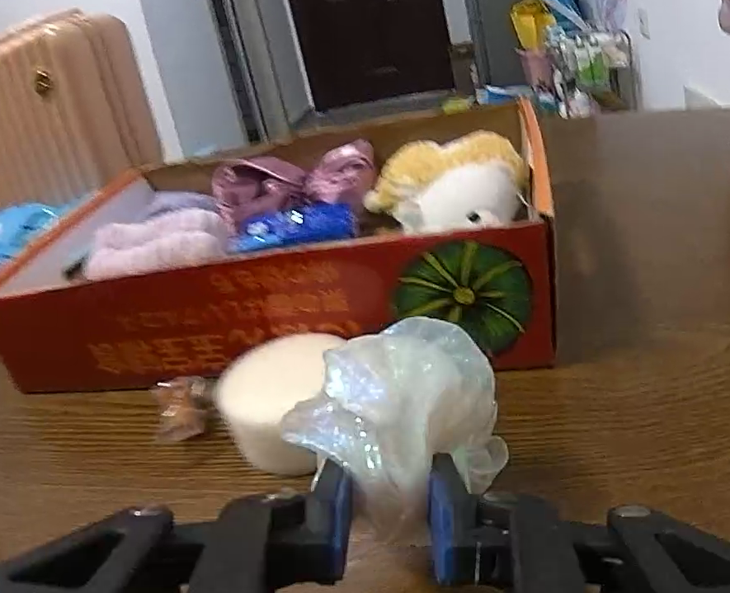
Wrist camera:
1. In this image, which is closer: the spot at pixel <185, 374> or the spot at pixel <343, 195>?
The spot at pixel <185, 374>.
2. In this image, which is closer: the spot at pixel <225, 54> or the spot at pixel <537, 289>?
The spot at pixel <537, 289>.
3. In this image, which is closer: the spot at pixel <363, 325> or the spot at pixel <620, 70>?
The spot at pixel <363, 325>.
4. how far away is the spot at pixel <250, 487> from the camera in this shot
Roughly 23.7 cm.
